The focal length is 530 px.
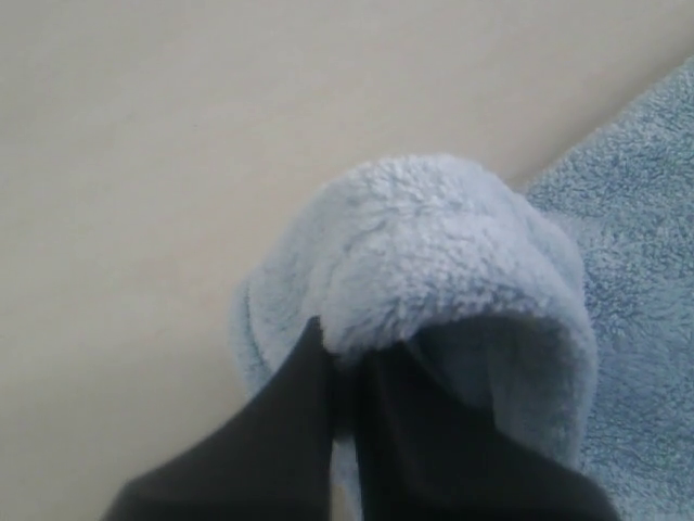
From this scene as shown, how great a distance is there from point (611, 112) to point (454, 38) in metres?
0.072

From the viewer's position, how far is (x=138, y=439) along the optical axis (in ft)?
0.772

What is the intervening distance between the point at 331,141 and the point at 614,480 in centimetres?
17.1

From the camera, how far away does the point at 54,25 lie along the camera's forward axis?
0.281 meters

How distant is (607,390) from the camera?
196mm

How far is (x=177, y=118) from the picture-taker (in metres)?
0.257

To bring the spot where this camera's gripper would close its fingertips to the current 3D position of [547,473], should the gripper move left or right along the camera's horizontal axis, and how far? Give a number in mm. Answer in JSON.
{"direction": "right", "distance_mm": 20}

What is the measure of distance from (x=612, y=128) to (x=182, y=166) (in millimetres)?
187

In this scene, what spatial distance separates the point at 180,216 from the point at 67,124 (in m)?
0.081

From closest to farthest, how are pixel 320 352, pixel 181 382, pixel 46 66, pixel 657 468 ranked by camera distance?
pixel 320 352 → pixel 657 468 → pixel 181 382 → pixel 46 66

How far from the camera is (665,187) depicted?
20.6cm

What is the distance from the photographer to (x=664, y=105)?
21.2cm

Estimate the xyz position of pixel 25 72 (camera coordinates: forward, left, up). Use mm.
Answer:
(280, 166, 85)

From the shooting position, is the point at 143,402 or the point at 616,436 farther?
the point at 143,402

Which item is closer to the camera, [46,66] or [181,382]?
[181,382]

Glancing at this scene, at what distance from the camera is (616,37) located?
0.222 meters

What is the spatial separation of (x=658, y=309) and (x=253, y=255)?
16.2 centimetres

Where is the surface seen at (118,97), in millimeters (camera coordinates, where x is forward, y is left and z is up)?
(265, 111, 68)

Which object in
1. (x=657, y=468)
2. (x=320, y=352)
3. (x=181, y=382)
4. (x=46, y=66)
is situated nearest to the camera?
(x=320, y=352)

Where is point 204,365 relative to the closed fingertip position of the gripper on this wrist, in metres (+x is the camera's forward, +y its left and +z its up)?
(0.114, 0.063, -0.024)

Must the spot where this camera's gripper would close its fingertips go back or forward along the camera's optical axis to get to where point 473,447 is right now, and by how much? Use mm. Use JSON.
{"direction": "back", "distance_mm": 54}

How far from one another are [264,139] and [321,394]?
0.593 ft

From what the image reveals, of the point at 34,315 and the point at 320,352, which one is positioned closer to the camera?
the point at 320,352

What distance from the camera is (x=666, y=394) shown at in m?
0.192

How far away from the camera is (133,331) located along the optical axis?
24.4 centimetres

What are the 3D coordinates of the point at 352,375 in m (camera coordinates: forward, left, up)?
(0.106, -0.002, -0.028)

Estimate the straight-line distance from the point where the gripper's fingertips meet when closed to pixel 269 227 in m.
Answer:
0.129
